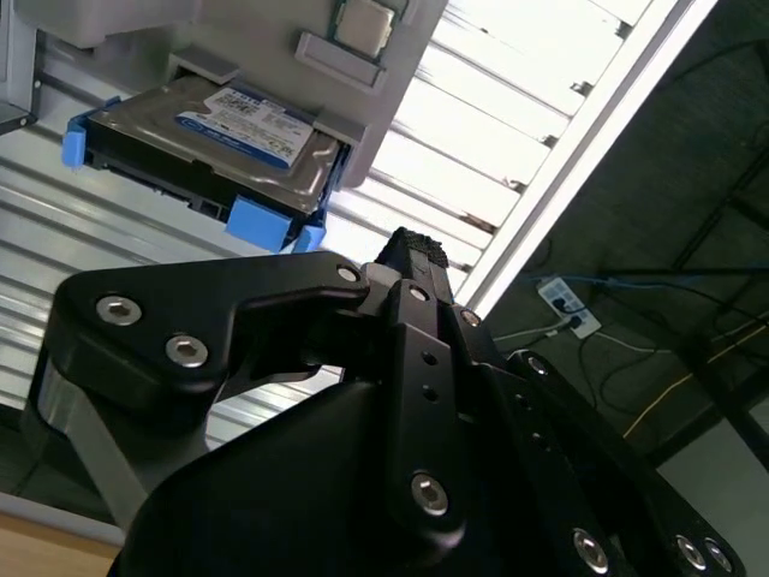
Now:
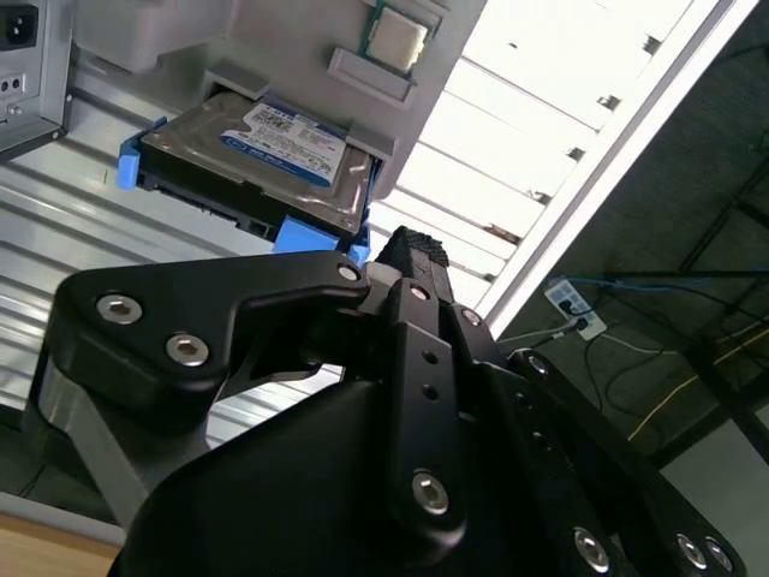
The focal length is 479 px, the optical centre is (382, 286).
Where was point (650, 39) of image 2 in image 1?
[622, 23]
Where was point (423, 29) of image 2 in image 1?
[390, 12]
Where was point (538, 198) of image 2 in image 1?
[514, 187]
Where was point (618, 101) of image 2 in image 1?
[591, 87]
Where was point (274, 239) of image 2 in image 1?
[226, 220]
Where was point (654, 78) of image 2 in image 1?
[626, 65]
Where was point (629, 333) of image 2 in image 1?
[623, 331]
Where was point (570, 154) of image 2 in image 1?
[544, 141]
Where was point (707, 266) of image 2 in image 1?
[700, 264]
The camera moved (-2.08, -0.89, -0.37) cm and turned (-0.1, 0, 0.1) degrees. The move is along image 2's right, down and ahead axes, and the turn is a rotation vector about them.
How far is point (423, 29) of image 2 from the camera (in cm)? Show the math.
In image 1: (390, 12)
Lens distortion: small
Without the rotation = (390, 12) rotated by (0.1, 0, -0.1) degrees = (390, 11)
Shift in x = 390 - 423 = -33 px
Pixels from centre = 390 - 382 = 8 px
Depth = (focal length × move right - pixels from centre × move ahead) / shift = (479 × (-2.08) - 8 × (-0.37)) / (-33) = (-996.32 - (-2.96)) / (-33) = -993.36 / (-33) = 30.1 cm
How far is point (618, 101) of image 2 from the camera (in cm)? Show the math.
In image 1: (591, 87)
Lens distortion: small
Without the rotation = (591, 87) rotated by (0.1, 0, -0.1) degrees = (591, 86)
Shift in x = 591 - 618 = -27 px
Pixels from centre = 591 - 382 = 209 px
Depth = (focal length × move right - pixels from centre × move ahead) / shift = (479 × (-2.08) - 209 × (-0.37)) / (-27) = (-996.32 - (-77.33)) / (-27) = -918.99 / (-27) = 34.0 cm
